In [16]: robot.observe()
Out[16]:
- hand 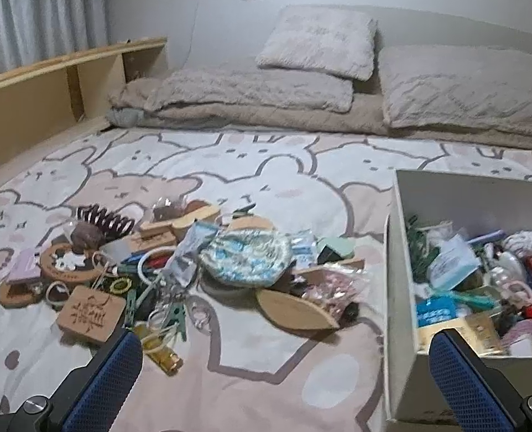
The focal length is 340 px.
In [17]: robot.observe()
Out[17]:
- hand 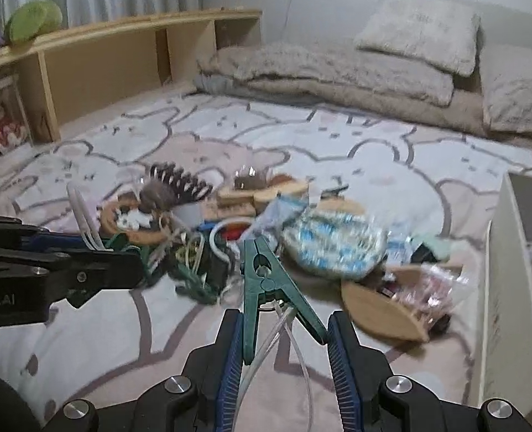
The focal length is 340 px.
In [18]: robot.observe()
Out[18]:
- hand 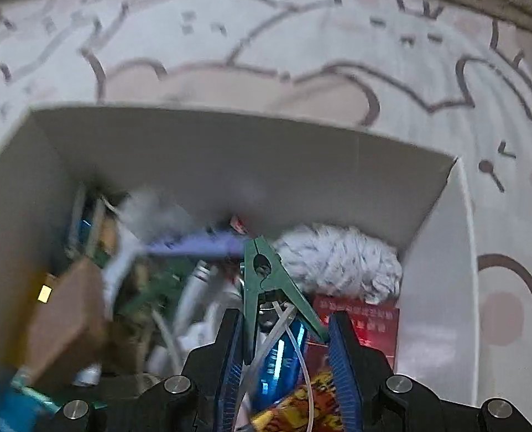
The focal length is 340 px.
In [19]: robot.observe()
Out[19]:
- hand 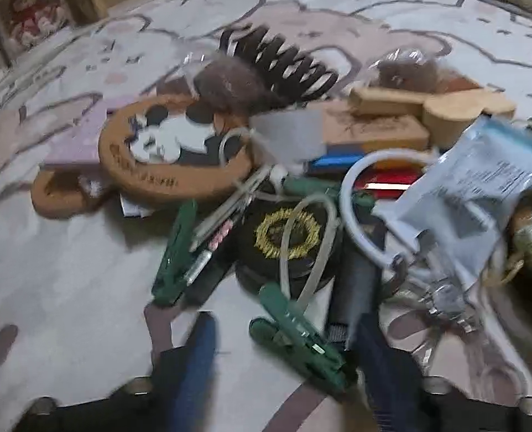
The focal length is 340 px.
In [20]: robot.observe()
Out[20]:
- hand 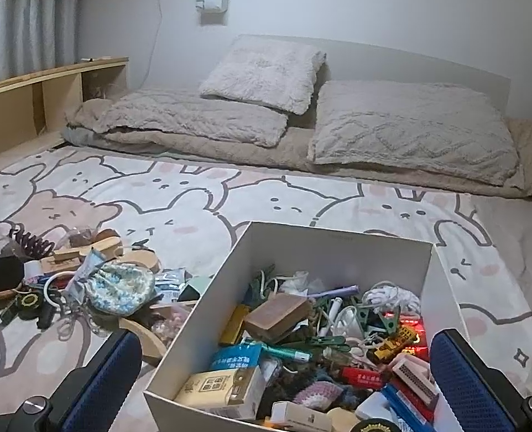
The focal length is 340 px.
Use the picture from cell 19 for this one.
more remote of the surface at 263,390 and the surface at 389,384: The surface at 263,390
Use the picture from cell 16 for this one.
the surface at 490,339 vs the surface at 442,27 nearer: The surface at 490,339
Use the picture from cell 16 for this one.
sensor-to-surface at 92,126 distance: 117.7 centimetres
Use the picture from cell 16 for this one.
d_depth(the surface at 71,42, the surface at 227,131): 15.9 centimetres
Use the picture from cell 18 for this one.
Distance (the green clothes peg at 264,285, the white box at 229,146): 8.5 centimetres
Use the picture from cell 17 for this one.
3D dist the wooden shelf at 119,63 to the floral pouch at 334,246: 117.2 centimetres
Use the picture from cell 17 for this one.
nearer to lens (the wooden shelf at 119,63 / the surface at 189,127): The surface at 189,127
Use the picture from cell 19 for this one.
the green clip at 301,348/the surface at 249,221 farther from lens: The surface at 249,221
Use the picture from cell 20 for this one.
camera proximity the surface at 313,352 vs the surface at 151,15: The surface at 313,352
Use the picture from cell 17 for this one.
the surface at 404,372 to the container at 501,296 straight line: 10.1 centimetres
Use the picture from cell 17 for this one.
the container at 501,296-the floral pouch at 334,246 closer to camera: The container
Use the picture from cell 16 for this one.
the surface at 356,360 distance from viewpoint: 29.6 centimetres
